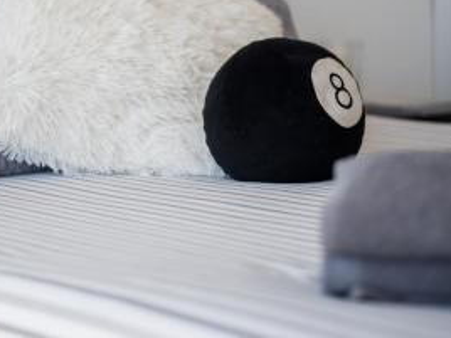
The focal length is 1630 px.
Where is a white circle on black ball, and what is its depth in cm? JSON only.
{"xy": [337, 91], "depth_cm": 244.9}
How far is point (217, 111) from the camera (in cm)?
240.5
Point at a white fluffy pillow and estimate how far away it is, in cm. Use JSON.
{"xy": [103, 52], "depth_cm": 252.0}
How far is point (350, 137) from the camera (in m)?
2.435
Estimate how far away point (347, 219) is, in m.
1.727
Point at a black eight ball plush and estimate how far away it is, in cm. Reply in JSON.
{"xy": [283, 113], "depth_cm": 238.1}
